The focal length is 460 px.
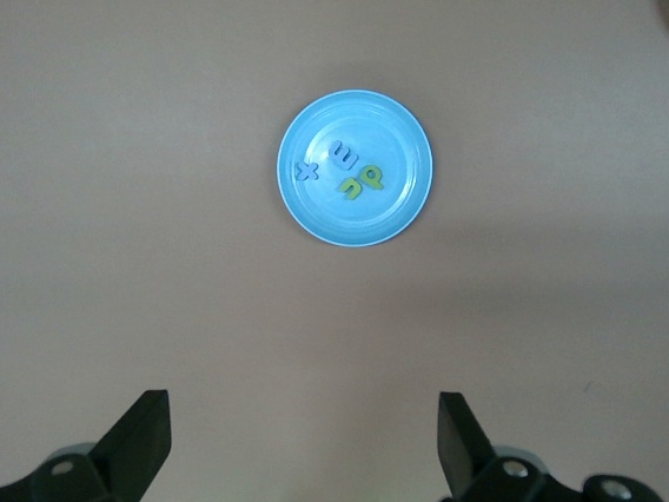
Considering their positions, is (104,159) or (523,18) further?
(104,159)

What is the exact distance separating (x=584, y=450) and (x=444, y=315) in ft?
0.972

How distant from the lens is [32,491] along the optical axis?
9.8 cm

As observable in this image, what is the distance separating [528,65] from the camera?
1.907 ft

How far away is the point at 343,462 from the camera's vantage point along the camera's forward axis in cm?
68.4

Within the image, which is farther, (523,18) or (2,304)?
(2,304)

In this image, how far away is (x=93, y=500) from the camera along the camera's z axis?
8.9 centimetres

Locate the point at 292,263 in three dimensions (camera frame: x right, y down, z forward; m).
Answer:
(-0.058, 0.017, 0.634)

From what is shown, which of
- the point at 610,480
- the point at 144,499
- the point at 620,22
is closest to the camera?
the point at 610,480

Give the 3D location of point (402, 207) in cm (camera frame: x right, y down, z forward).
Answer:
(8.9, -5.7, 60.1)

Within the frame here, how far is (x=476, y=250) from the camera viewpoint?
0.624m

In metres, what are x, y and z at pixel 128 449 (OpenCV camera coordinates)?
(-0.055, 0.053, 0.122)

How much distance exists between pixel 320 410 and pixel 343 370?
0.071 metres

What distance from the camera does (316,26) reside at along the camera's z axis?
1.903ft

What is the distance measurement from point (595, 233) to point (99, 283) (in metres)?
0.693

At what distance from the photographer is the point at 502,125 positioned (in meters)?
0.595

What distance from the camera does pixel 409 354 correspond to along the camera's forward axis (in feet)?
2.139

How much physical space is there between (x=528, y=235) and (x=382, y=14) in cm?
34.8

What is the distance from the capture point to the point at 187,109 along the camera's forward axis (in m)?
0.602

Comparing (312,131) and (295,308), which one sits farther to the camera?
(295,308)

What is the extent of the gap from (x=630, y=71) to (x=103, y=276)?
761 mm

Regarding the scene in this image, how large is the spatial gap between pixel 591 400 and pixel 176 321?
60.8 centimetres

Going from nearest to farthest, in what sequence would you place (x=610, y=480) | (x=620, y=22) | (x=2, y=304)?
(x=610, y=480)
(x=620, y=22)
(x=2, y=304)
